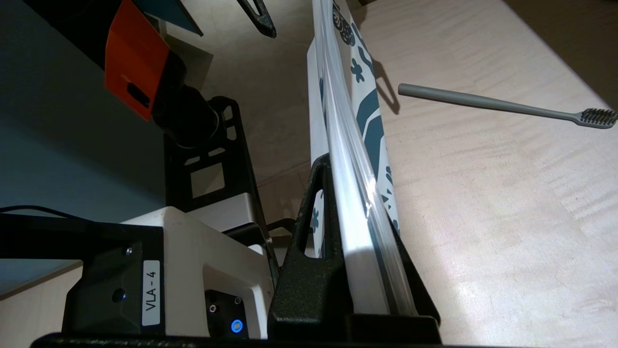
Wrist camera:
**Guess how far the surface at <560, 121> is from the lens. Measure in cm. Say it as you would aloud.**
twenty-seven centimetres

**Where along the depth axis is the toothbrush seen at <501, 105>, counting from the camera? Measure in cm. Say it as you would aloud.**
twenty-nine centimetres

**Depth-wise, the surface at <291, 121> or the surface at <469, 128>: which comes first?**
the surface at <469, 128>

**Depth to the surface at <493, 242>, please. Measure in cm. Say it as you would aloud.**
twenty-four centimetres

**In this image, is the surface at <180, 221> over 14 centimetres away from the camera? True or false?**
true

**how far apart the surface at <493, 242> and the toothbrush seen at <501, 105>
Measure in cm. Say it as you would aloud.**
thirteen centimetres

